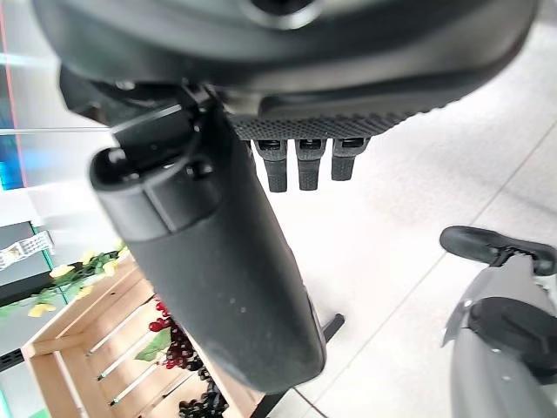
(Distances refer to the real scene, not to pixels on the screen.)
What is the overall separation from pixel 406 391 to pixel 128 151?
882 mm

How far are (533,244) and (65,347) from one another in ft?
3.406

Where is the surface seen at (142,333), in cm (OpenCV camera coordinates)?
(-36.2, 30.9, 68.5)

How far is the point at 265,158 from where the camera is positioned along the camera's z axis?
141 mm

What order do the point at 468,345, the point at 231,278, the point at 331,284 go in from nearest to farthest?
the point at 231,278, the point at 468,345, the point at 331,284

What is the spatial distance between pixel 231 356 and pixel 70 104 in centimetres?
8.1

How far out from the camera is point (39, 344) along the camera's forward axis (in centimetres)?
59.2

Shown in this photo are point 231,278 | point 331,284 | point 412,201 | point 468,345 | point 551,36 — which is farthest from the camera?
point 331,284

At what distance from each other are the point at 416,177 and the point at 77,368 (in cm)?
92.4

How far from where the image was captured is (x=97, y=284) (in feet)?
1.921

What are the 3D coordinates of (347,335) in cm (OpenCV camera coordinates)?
(20.0, 35.2, 77.2)

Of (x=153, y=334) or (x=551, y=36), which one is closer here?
(x=551, y=36)

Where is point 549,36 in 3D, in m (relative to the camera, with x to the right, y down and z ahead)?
(0.416, -0.278, 0.391)

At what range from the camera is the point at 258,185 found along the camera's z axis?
7.3 cm

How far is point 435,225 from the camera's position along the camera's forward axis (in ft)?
1.841

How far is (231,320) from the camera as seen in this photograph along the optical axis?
0.078m

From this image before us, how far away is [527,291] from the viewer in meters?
0.334

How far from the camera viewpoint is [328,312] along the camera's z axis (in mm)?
795

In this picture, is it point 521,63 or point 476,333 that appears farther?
point 521,63

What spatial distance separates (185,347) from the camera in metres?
0.627

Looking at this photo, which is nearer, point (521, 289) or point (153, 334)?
point (521, 289)

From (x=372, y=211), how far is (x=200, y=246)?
2.041ft

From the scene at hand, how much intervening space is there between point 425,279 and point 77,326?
832 mm
